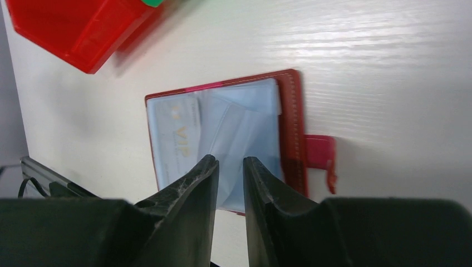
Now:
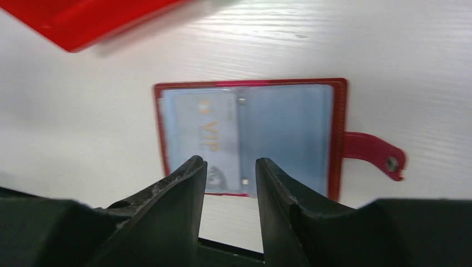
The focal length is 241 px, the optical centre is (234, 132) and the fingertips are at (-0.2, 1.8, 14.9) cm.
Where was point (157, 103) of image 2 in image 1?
[146, 112]
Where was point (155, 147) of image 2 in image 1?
[149, 153]
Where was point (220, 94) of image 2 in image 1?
[185, 99]
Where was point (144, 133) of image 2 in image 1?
[142, 140]
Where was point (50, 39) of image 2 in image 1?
[73, 65]
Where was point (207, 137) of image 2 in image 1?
[179, 143]
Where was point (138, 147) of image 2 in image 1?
[139, 152]
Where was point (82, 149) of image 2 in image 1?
[111, 154]
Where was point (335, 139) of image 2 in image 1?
[291, 143]
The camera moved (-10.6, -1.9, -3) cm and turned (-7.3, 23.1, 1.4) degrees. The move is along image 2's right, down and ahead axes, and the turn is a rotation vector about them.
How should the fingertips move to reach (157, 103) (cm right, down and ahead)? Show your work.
In image 1: (146, 112)
Lens distortion: small
Without the rotation = (146, 112) rotated by (7.3, -23.1, -1.4) degrees = (3, 74)
Shift in x = 3 − 157 = -154 px
Pixels from centre = 3 − 234 = -231 px
Depth = (focal length × move right − pixels from centre × move ahead) ÷ shift = (241 × (-10.6) − (-231) × (-3)) ÷ (-154) = (-2554.6 − 693) ÷ (-154) = -3247.6 ÷ (-154) = 21.1 cm
Right of the camera = (x − centre x) × depth ÷ focal length = (157 − 234) × 21.1 ÷ 241 = -6.7 cm
Down from the camera = (y − centre y) × depth ÷ focal length = (103 − 132) × 21.1 ÷ 241 = -2.5 cm
From the fingertips = (right, down, depth) − fingertips = (-6.7, -2.5, 21.1) − (-0.2, 1.8, 14.9) = (-6.5, -4.3, 6.2) cm
Between the fingers? no
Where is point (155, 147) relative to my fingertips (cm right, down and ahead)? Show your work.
In image 1: (149, 153)
Lens distortion: small
Without the rotation = (149, 153) rotated by (7.3, -23.1, -1.4) degrees = (14, 127)
Shift in x = 14 − 155 = -141 px
Pixels from centre = 14 − 234 = -220 px
Depth = (focal length × move right − pixels from centre × move ahead) ÷ shift = (241 × (-10.6) − (-220) × (-3)) ÷ (-141) = (-2554.6 − 660) ÷ (-141) = -3214.6 ÷ (-141) = 22.8 cm
Right of the camera = (x − centre x) × depth ÷ focal length = (155 − 234) × 22.8 ÷ 241 = -7.5 cm
Down from the camera = (y − centre y) × depth ÷ focal length = (147 − 132) × 22.8 ÷ 241 = 1.4 cm
From the fingertips = (right, down, depth) − fingertips = (-7.5, 1.4, 22.8) − (-0.2, 1.8, 14.9) = (-7.3, -0.4, 7.9) cm
Between the fingers? no
